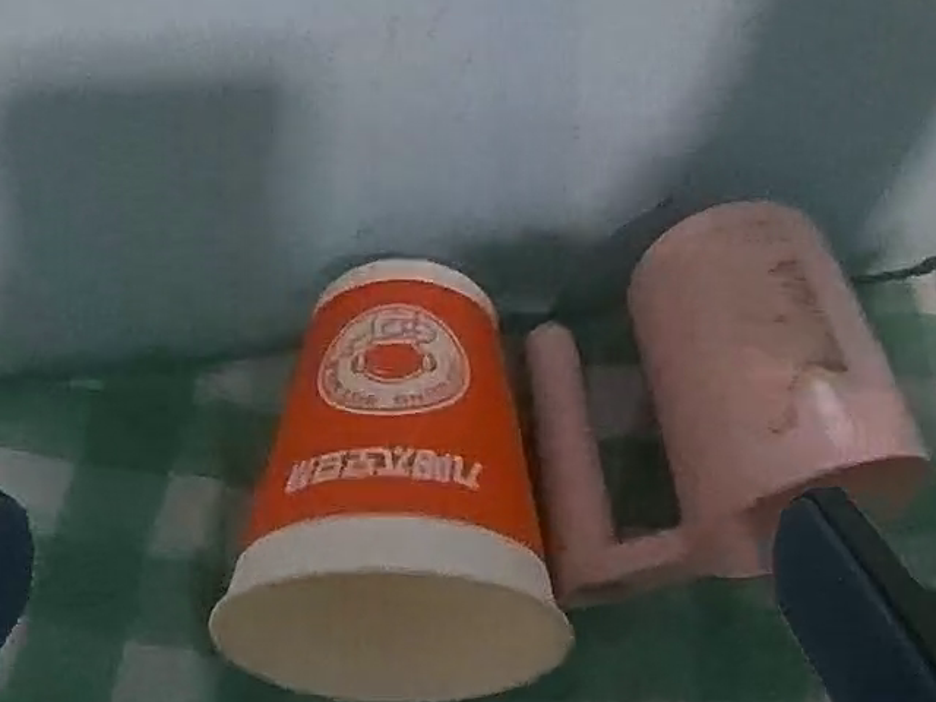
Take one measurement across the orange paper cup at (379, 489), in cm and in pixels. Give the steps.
Real size ≈ 7.2 cm
Opposite edges: (247, 521), (524, 455)
Size in pixels = sqrt((524 - 247)^2 + (521 - 455)^2) = 285 px
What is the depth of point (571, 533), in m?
0.251
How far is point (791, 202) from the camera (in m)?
0.292
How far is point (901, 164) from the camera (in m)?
0.282
